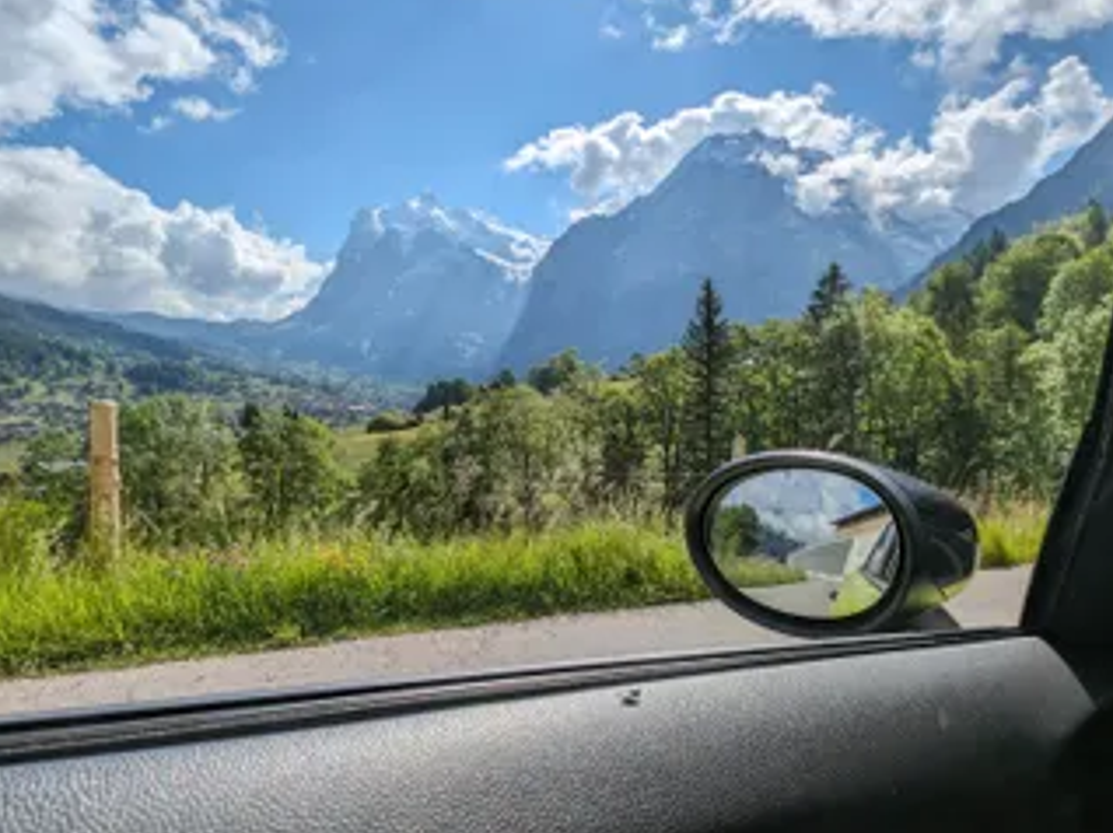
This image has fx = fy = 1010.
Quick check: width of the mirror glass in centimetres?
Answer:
15.0 cm
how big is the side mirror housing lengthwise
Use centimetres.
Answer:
22.0 cm
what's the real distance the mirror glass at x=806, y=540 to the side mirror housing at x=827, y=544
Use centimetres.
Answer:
1.8 cm
